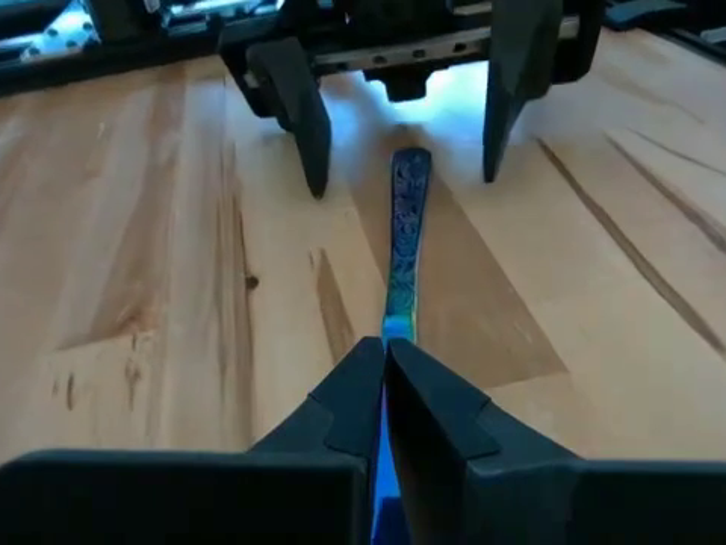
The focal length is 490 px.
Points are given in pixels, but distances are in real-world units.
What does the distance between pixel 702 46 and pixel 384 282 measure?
11.19 inches

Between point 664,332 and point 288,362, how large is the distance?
0.123 meters

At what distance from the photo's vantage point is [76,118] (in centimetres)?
34.5

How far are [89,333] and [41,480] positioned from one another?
6.73 inches

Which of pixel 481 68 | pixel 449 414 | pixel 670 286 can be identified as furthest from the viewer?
pixel 481 68

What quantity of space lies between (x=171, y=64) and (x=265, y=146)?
199 millimetres

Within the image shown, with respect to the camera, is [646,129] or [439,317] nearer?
[439,317]

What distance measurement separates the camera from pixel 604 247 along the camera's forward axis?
0.193m

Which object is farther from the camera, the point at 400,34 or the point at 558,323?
the point at 400,34

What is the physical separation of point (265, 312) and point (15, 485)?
0.492 feet

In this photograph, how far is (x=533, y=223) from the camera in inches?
8.20

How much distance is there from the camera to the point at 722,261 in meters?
0.182

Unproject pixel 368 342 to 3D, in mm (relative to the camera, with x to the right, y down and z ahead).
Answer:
(1, 14, 101)

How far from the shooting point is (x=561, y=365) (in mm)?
154

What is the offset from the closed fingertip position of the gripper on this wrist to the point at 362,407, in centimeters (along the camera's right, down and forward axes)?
(-0.5, -0.1, -3.9)

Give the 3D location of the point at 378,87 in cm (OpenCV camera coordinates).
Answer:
(1.0, -12.3, 32.6)

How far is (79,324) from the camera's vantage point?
187 millimetres

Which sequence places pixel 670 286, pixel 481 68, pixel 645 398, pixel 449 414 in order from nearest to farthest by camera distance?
pixel 449 414, pixel 645 398, pixel 670 286, pixel 481 68

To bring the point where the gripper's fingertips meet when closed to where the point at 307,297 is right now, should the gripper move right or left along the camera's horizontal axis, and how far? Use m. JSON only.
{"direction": "left", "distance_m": 0.026}

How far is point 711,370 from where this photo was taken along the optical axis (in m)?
0.149

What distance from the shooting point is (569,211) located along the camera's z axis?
212 mm

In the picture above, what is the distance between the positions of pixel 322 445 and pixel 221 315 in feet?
0.436

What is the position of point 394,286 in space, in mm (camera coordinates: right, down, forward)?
(11, 5, 184)

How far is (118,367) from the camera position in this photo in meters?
0.169

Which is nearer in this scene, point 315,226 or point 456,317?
point 456,317

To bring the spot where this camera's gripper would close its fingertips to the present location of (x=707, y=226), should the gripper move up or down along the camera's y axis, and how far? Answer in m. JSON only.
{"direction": "up", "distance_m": 0.038}

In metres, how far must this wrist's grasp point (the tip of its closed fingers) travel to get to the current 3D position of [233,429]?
0.064
